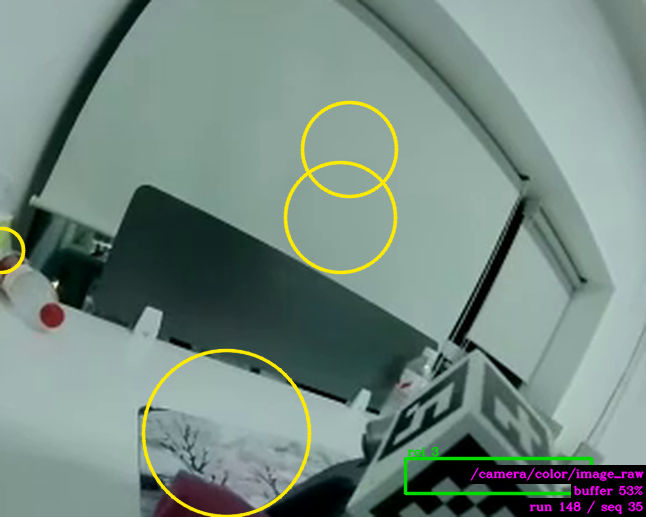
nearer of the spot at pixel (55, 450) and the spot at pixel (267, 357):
The spot at pixel (55, 450).
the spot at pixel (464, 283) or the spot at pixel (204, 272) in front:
The spot at pixel (204, 272).
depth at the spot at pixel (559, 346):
161.8 centimeters.
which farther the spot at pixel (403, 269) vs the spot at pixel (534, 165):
The spot at pixel (534, 165).
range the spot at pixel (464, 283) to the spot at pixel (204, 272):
92.8 centimeters.
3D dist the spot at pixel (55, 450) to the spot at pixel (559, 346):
208.2 centimeters.
